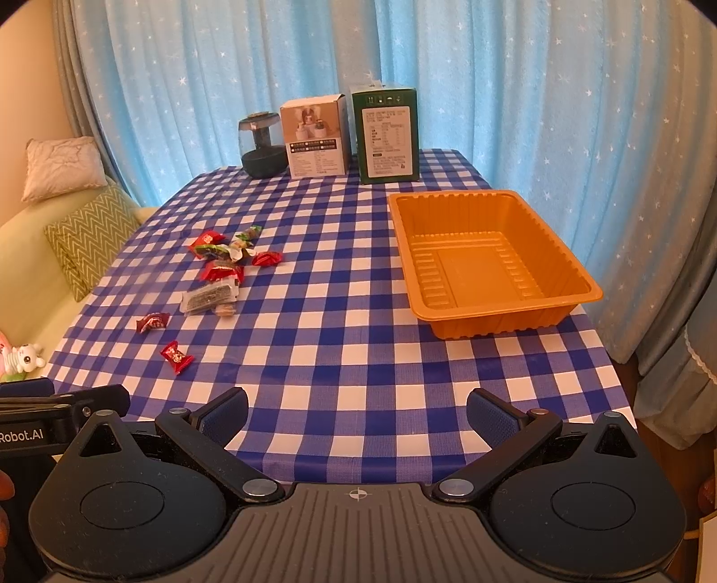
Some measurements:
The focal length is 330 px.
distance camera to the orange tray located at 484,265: 450 mm
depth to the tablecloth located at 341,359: 354 mm
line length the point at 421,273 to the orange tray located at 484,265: 94 mm
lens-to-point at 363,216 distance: 578 mm
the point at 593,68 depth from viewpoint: 547 mm
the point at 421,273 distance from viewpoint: 446 mm
